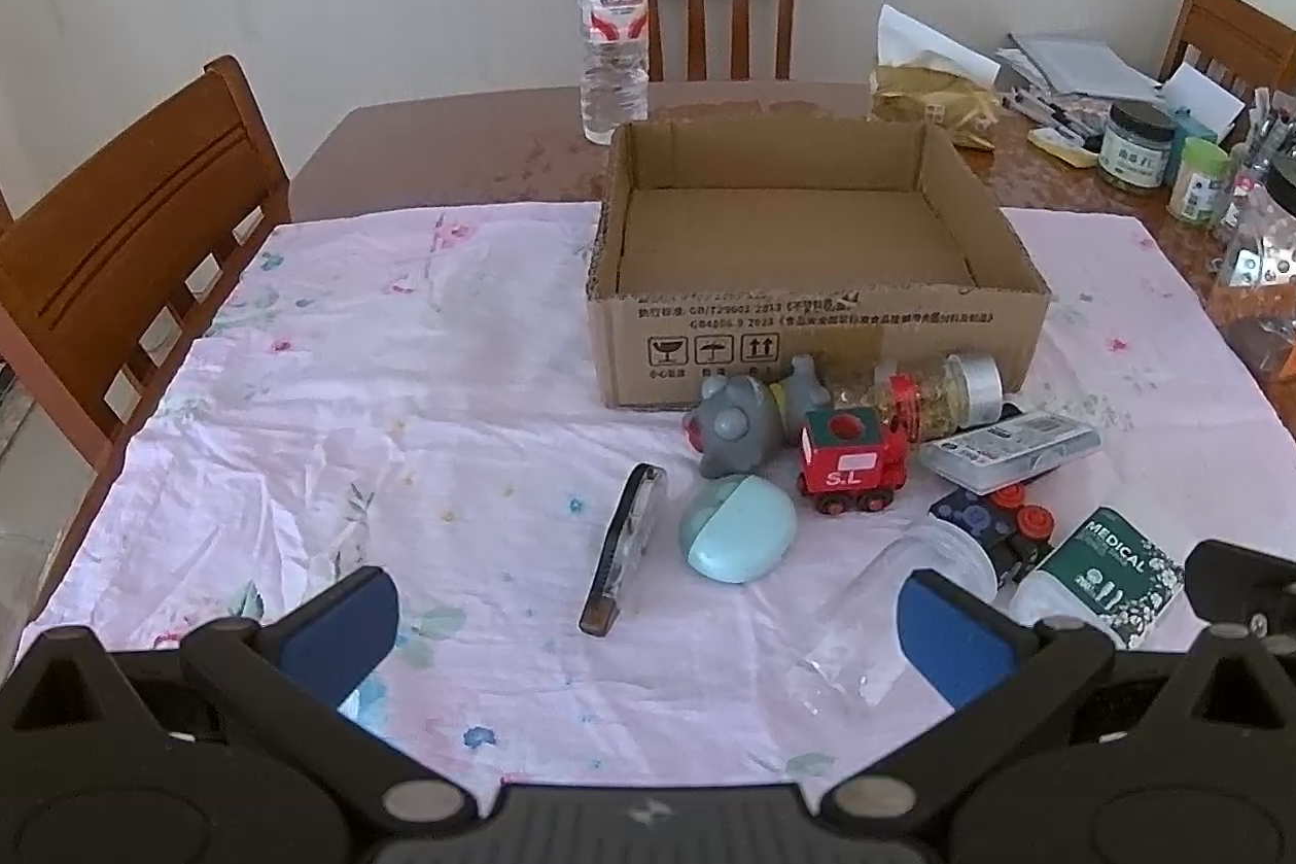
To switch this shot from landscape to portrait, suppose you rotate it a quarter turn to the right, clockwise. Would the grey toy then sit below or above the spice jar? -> Above.
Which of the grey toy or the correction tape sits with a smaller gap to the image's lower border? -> The correction tape.
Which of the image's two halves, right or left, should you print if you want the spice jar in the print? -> Right.
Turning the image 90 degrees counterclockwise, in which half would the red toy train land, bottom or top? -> Top.
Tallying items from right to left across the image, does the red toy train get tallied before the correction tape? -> Yes.
